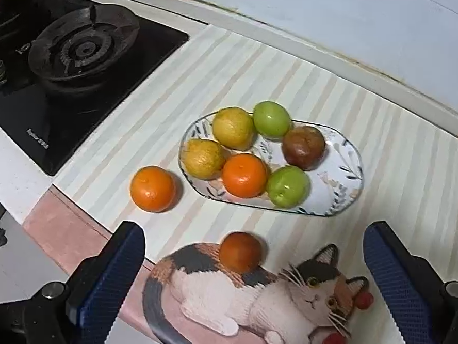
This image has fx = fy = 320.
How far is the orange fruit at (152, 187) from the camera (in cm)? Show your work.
Physical size ~ 6.3 cm
Endpoints: (152, 166), (152, 212)
Apparent size = 212 - 166 = 46 px
Distance = focal length * physical size / apparent size = 320 * 6.3 / 46 = 43.8 cm
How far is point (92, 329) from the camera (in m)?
0.071
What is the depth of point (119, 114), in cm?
52.5
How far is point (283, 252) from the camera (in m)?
0.417
